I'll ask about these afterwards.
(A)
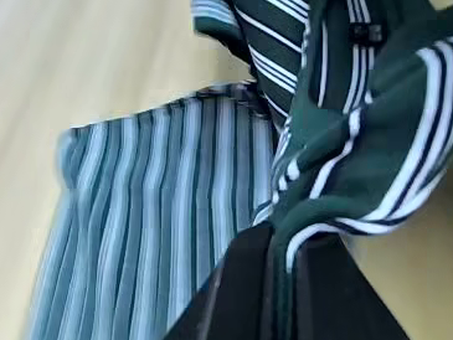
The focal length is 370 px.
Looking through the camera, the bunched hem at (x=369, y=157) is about 8.3 cm away.
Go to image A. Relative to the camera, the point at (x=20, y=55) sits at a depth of 54.5 cm.
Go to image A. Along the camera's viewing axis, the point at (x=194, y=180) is 31.5 cm out.
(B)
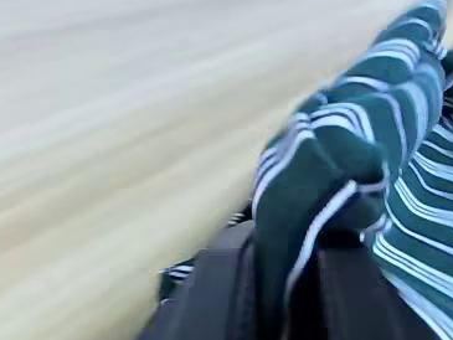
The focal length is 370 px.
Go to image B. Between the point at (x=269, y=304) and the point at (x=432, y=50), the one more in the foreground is the point at (x=269, y=304).
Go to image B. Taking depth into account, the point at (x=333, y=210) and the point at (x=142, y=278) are 12.7 cm apart.
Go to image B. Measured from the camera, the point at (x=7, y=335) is 15.5 cm away.
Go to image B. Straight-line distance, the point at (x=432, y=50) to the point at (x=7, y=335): 20.6 cm.
